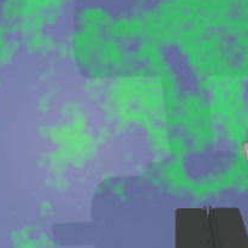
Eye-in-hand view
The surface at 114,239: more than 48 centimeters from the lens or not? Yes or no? No
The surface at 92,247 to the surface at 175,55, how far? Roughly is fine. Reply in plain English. roughly 11 centimeters
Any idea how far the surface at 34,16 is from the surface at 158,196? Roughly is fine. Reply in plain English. Looks like 12 centimeters.
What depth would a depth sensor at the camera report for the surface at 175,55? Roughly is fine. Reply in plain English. Around 20 centimeters.
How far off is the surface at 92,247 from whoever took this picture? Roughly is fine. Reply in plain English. Somewhere near 20 centimeters.
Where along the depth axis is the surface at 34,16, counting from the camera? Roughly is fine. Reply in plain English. Approximately 19 centimeters.
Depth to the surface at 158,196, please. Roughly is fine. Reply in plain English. The camera is 20 centimeters from the surface at 158,196.
